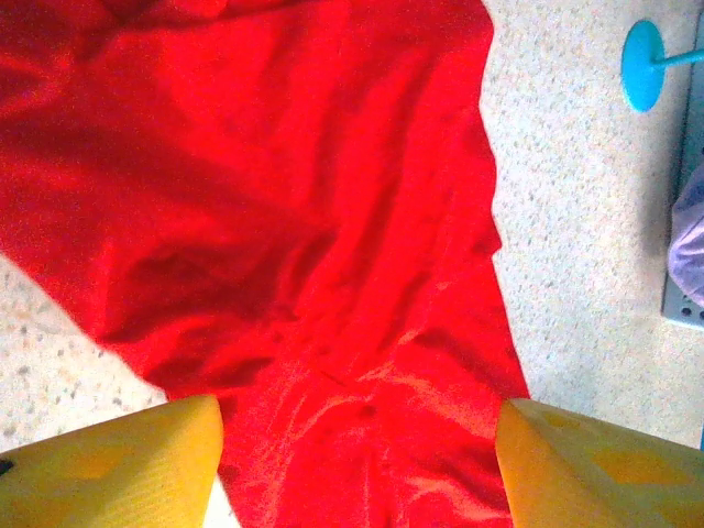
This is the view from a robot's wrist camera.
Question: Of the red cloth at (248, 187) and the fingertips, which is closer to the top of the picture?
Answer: the red cloth at (248, 187)

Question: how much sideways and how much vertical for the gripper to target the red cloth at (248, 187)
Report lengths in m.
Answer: left 0.049 and up 0.017

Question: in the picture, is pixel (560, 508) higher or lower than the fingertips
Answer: lower

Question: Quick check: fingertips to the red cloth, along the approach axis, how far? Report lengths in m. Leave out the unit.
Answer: 0.114

